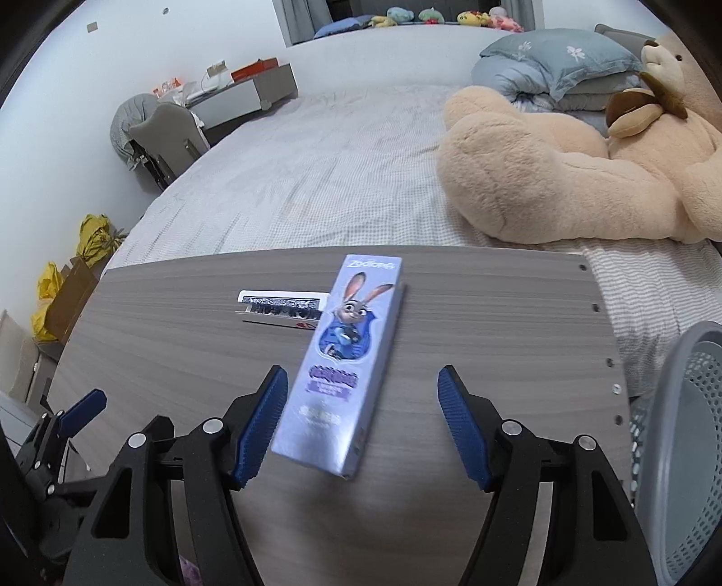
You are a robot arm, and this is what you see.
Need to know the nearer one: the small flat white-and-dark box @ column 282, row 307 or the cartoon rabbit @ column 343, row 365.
The cartoon rabbit
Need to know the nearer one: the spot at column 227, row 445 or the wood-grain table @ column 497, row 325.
The spot at column 227, row 445
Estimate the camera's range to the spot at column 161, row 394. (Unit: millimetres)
~203 millimetres
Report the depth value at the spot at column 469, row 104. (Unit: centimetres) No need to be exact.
~42 centimetres
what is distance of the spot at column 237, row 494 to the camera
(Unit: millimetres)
~146 millimetres
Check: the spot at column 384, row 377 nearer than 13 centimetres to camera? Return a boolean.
False
